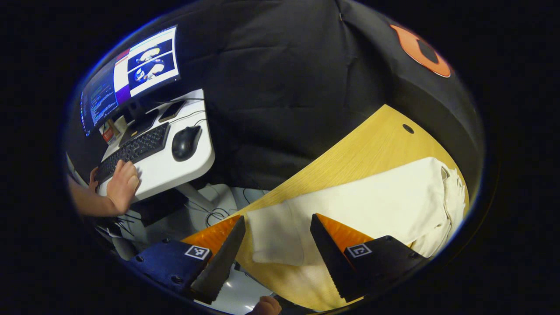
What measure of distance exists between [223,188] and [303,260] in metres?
1.112

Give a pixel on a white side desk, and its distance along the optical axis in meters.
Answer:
(192, 168), 0.217 meters

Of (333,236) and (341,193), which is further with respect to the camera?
(341,193)

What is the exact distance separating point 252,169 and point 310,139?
20.33 inches

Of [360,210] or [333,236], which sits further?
[360,210]

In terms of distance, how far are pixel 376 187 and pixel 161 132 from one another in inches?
21.35

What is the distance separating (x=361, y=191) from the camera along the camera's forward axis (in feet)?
0.652

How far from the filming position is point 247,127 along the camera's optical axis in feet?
2.592

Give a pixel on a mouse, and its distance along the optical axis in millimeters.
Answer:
(186, 142), 230 millimeters

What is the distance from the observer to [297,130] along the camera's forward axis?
0.811 metres

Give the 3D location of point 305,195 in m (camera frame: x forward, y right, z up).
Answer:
(0.203, 0.040, -0.060)

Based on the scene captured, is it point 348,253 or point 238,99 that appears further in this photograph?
point 238,99

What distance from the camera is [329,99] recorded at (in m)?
0.633

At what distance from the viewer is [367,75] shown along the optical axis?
0.442m

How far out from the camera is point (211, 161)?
0.248 m

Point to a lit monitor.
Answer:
(131, 74)

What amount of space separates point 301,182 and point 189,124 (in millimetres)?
342

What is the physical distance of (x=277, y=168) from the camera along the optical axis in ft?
3.519

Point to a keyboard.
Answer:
[133, 148]

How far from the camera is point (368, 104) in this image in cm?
56.5

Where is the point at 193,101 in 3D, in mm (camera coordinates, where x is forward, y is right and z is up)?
(457, -357, 278)
